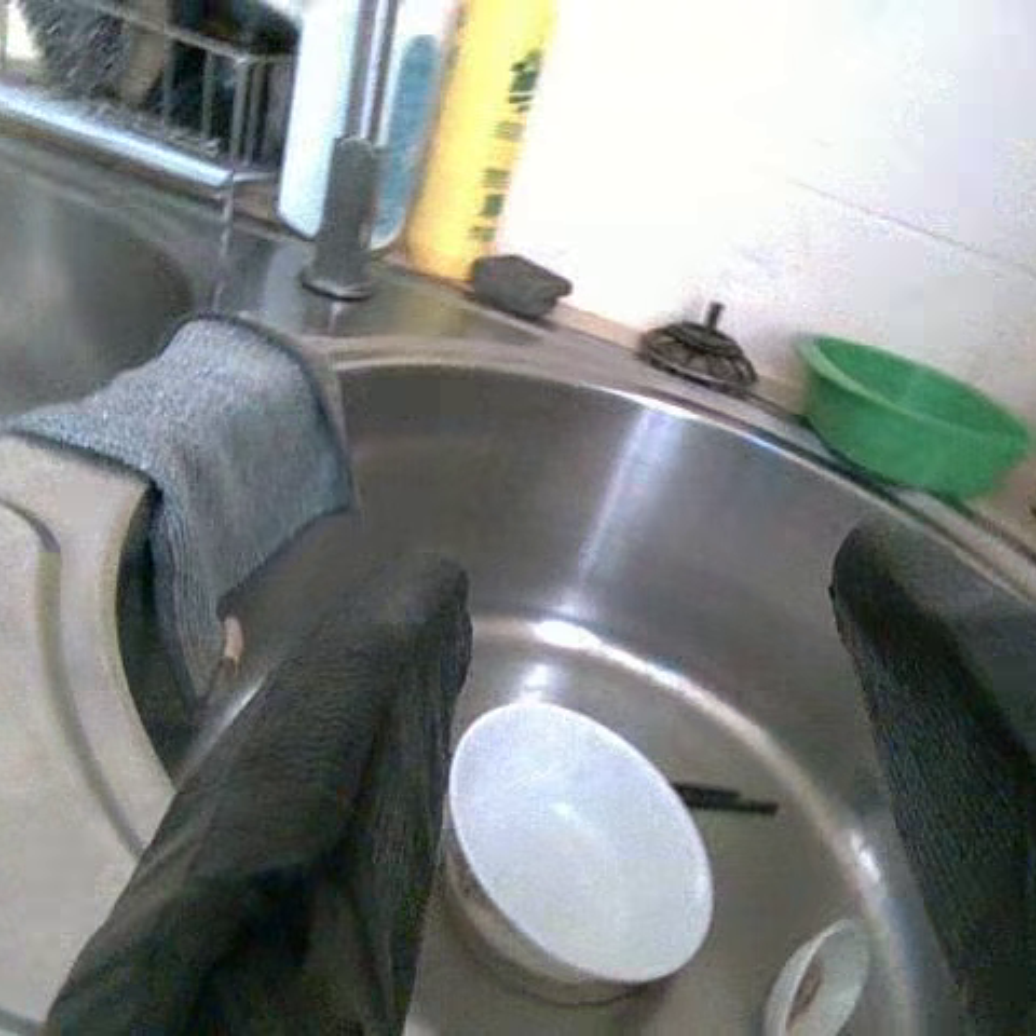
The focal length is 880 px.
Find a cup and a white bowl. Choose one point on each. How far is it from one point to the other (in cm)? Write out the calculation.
Cup: pixel (821, 987), depth ~ 37.9 cm
White bowl: pixel (575, 849), depth ~ 39.9 cm
Gap in the image plane ~ 12.0 cm
Depth gap = 39.9 - 37.9 = 2.0 cm
Straight-line distance = sqrt(gap in the image plane**2 + depth gap**2) = sqrt(12.0**2 + 2.0**2) = 12.2 cm
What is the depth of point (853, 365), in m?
0.534
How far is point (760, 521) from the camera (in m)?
0.474
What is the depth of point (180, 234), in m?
0.452
